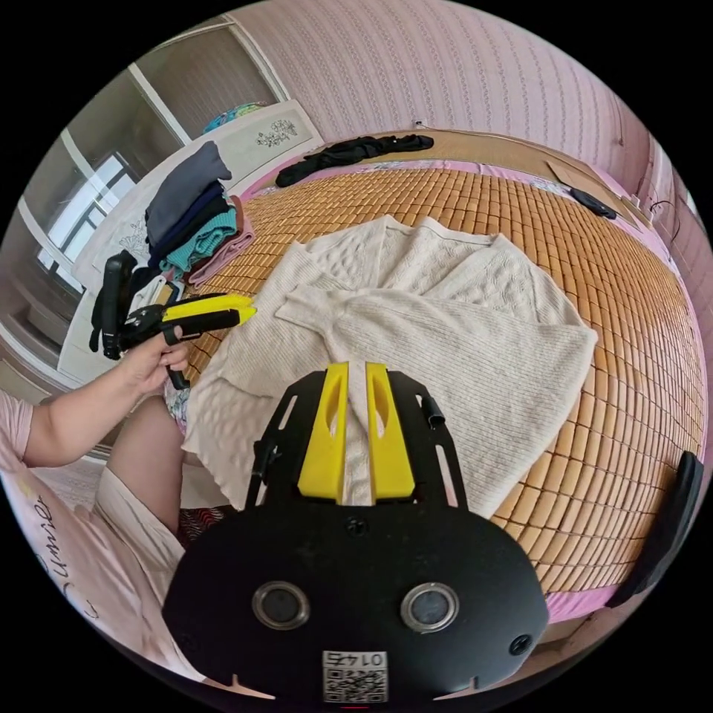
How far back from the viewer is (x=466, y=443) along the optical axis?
0.173 metres

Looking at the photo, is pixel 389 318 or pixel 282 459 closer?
pixel 282 459

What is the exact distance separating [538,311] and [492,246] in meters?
0.125

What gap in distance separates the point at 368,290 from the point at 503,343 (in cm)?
18.3

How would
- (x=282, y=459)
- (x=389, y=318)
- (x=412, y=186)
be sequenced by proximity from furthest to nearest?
(x=412, y=186)
(x=389, y=318)
(x=282, y=459)

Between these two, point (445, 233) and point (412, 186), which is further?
point (412, 186)

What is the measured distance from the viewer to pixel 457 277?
9.67 inches

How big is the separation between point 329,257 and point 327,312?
0.133 meters

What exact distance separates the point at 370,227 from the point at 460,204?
20.2cm

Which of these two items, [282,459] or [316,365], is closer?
[282,459]

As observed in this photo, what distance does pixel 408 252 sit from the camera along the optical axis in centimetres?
28.2

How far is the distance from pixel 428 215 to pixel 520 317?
0.272 m

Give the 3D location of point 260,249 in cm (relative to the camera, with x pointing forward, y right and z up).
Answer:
(45.0, -25.0, 29.0)

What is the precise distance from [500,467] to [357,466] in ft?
0.459

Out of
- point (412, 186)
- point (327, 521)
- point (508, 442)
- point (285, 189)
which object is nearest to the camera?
point (327, 521)

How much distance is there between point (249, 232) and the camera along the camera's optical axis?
1.511 feet

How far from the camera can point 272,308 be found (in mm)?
312

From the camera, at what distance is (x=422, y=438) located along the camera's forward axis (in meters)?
0.074

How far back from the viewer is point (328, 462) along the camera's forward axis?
0.066 meters

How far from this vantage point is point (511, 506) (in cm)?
13.6

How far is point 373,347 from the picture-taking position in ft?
0.778

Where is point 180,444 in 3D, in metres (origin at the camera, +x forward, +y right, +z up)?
(0.364, -0.420, -0.192)

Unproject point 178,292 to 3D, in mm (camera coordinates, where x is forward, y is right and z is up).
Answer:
(497, -577, 225)
